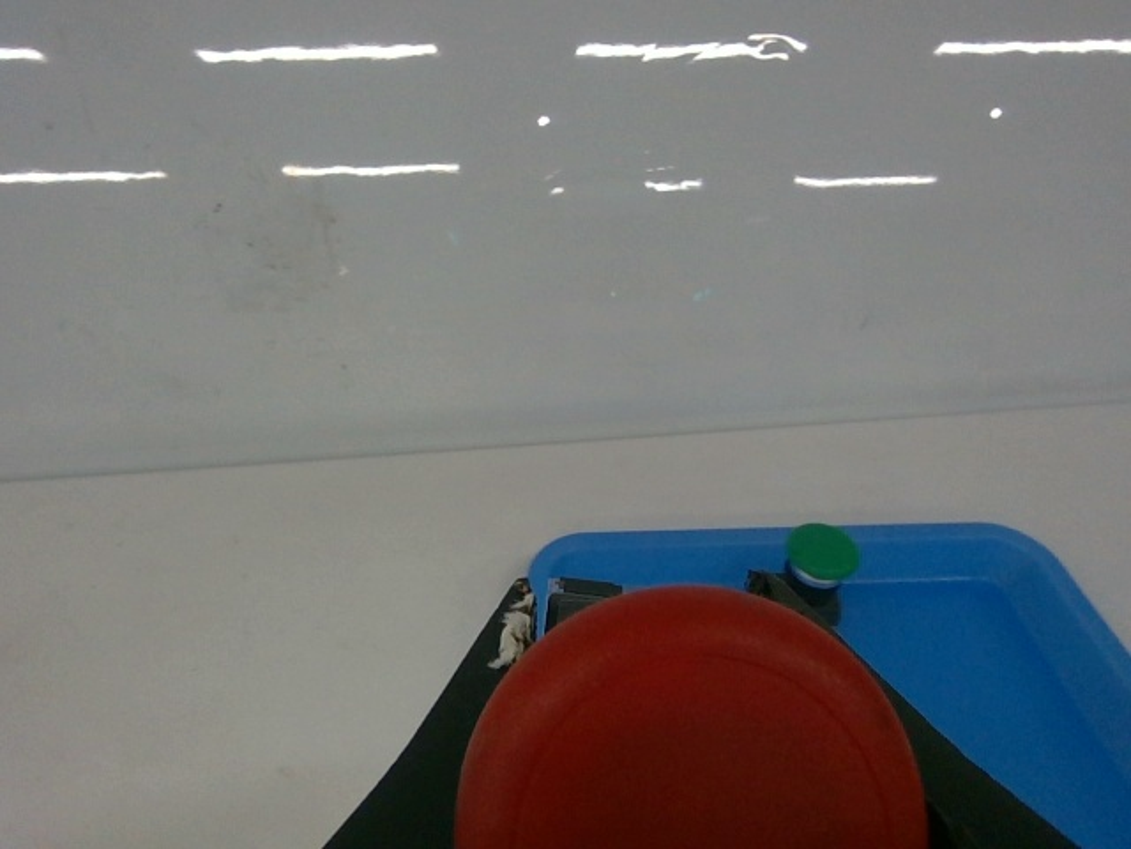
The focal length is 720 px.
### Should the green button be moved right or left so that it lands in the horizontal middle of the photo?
left

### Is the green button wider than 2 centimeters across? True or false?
True.

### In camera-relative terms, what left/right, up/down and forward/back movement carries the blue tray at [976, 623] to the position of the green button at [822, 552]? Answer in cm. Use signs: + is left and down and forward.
11.3, -5.2, -5.7

